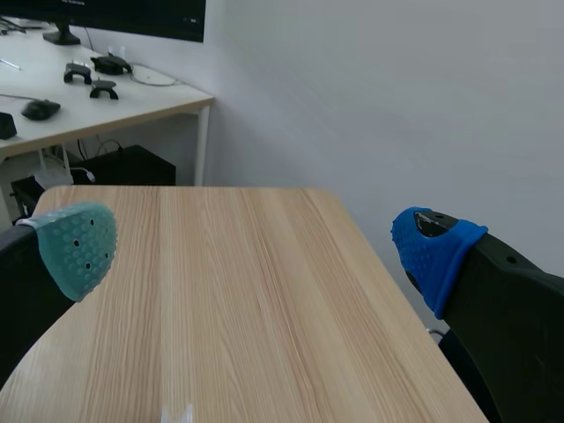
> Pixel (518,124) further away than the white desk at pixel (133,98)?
No.
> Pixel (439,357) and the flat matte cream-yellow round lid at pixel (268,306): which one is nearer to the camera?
Not in frame.
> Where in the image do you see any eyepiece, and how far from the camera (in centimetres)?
Eyepiece not found.
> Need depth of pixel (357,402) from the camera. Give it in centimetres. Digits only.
42.8
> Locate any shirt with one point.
Not found.
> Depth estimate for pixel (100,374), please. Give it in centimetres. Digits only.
39.6
